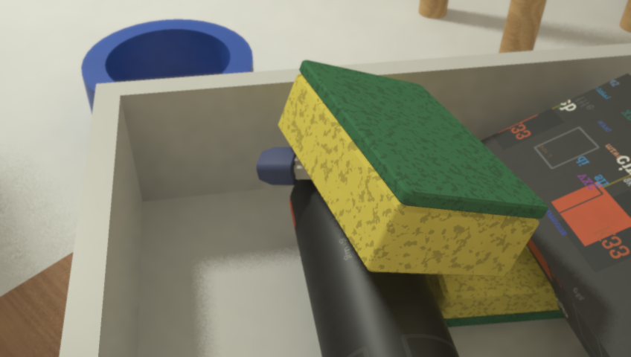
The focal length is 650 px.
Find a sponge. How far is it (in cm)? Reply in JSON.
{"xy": [406, 175], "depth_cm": 22.9}
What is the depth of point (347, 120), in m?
0.257
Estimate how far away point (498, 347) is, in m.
0.301
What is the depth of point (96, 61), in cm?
39.8
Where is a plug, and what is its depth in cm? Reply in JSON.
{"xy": [280, 166], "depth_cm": 30.6}
